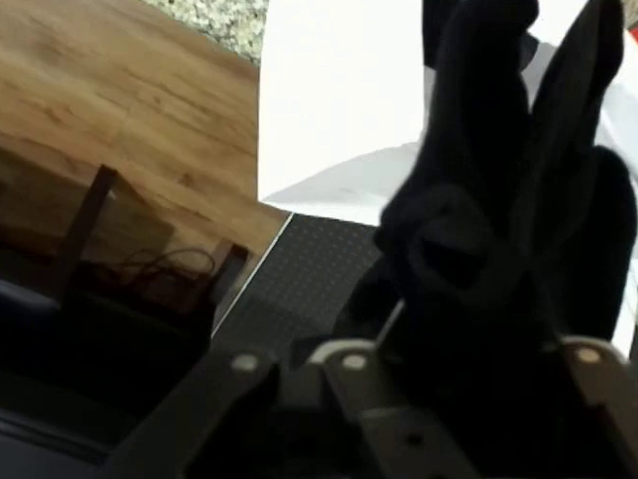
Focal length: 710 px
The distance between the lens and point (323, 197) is 0.31 m.
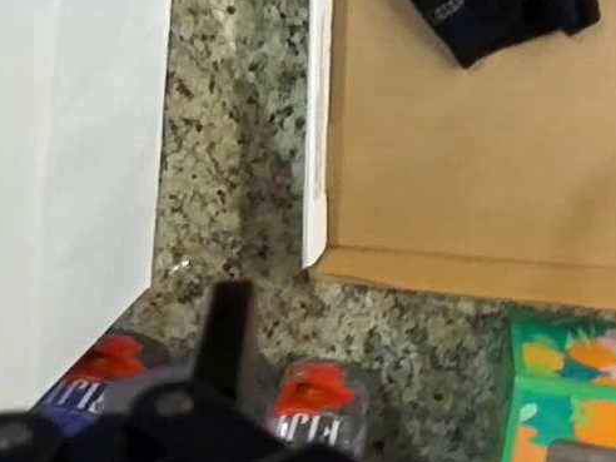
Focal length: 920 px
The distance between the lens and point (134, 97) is 0.54 m.
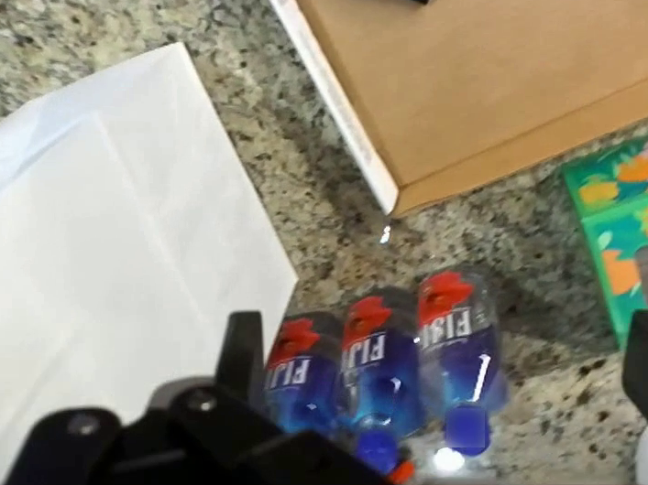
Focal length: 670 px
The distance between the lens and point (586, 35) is 0.48 m.
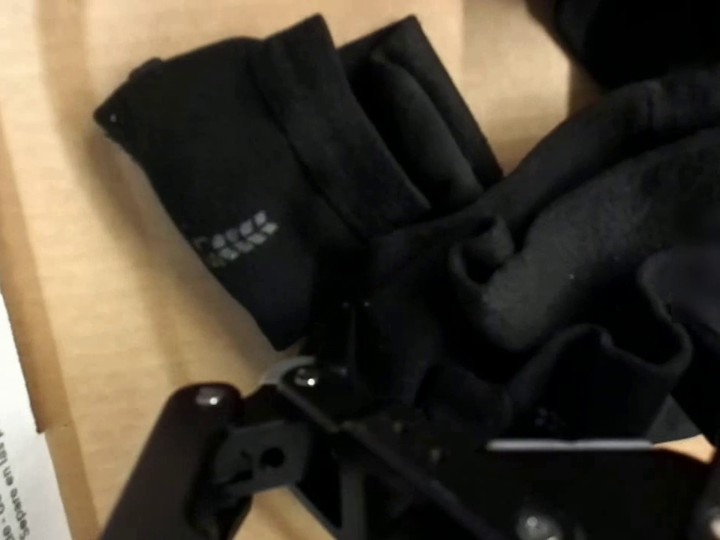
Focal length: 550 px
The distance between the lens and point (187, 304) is 0.18 m.
